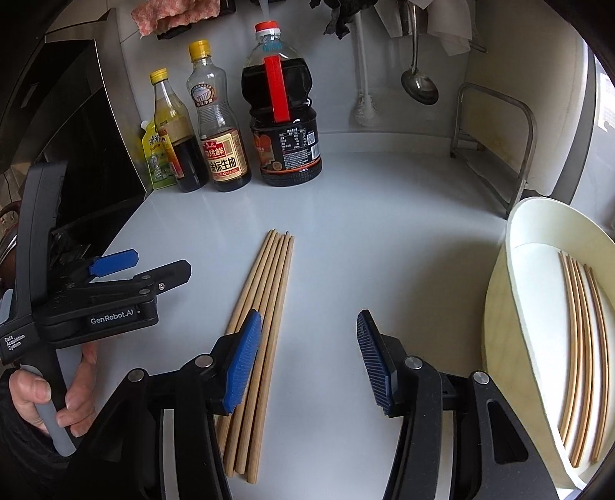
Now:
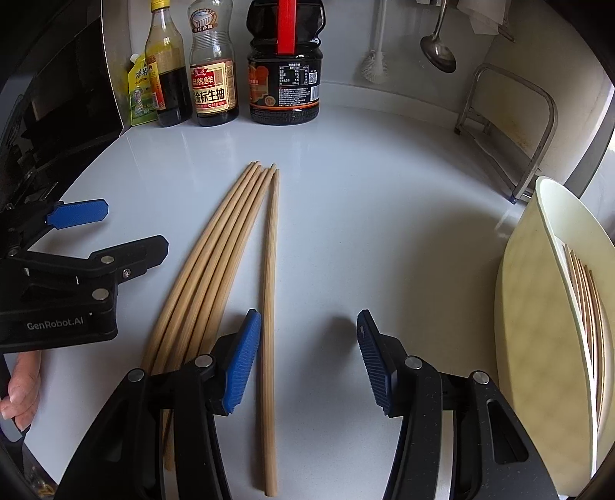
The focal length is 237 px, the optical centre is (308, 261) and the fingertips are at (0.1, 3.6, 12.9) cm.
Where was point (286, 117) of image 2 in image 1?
[294, 178]
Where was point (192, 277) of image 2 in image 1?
[232, 328]
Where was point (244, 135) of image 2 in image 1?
[260, 197]
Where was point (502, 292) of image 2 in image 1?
[488, 317]
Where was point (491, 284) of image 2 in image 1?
[483, 309]
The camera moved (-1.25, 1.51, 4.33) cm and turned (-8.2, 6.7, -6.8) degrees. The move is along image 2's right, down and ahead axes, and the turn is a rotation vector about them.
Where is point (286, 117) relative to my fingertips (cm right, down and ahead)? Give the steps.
In image 1: (294, 178)
Lens distortion: too large to triangulate
Estimated depth: about 27.0 cm
Right of the camera: about -3.0 cm
Down from the camera: about -19.0 cm
From the fingertips = (right, down, depth) - fingertips = (-3.0, -19.0, 27.0) - (0.1, 3.6, 12.9) = (-3.1, -22.6, 14.1) cm
Between the fingers? no
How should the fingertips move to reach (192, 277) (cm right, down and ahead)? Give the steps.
In image 1: (232, 328)
Lens distortion: too large to triangulate
Estimated depth: about 13.7 cm
Right of the camera: about -7.4 cm
Down from the camera: about 1.0 cm
From the fingertips = (right, down, depth) - fingertips = (-7.4, 1.0, 13.7) - (0.1, 3.6, 12.9) = (-7.5, -2.6, 0.8) cm
Between the fingers? no
